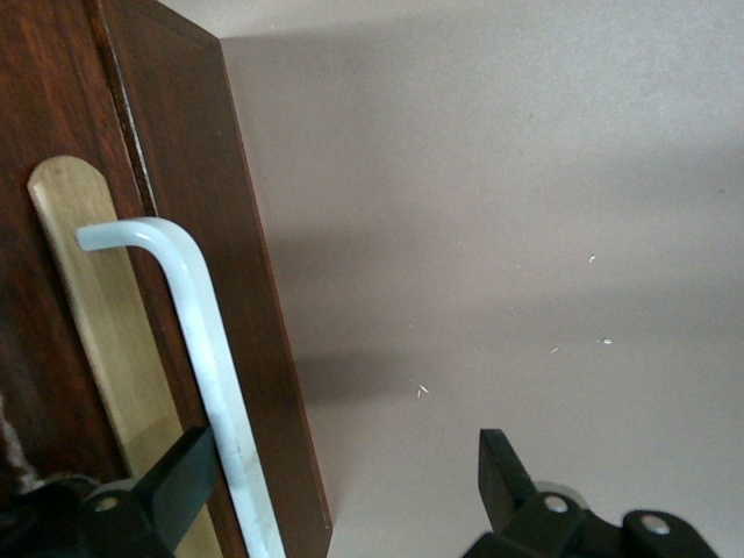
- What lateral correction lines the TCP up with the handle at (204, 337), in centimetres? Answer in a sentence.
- Lining my fingers up with the handle at (204, 337) takes a sideways move of 4.2 centimetres left.
